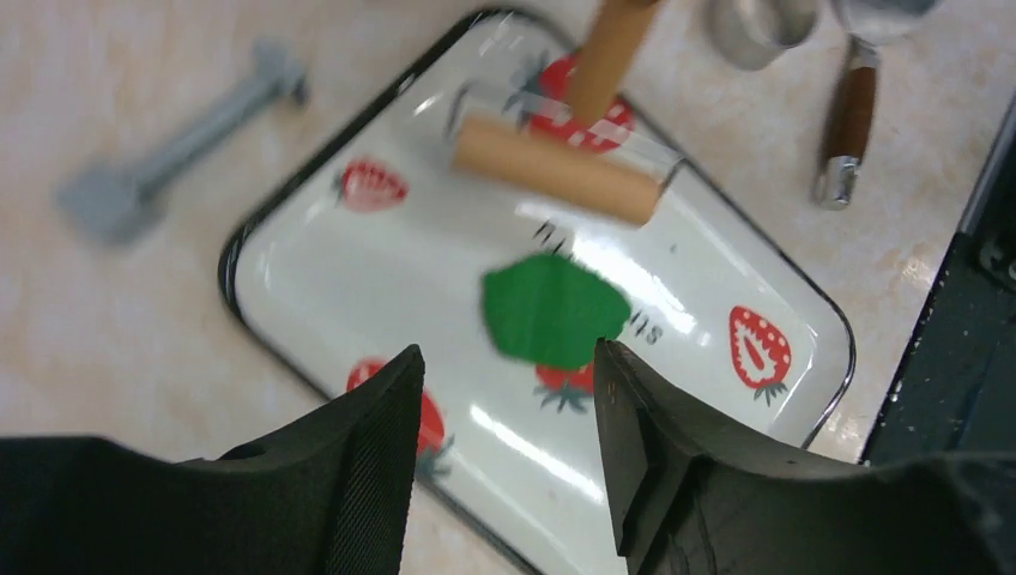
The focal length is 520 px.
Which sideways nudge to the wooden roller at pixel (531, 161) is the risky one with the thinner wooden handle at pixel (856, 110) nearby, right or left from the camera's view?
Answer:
right
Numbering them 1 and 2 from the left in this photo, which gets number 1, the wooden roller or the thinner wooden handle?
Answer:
the wooden roller
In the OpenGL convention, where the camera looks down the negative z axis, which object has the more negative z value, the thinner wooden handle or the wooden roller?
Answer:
the thinner wooden handle
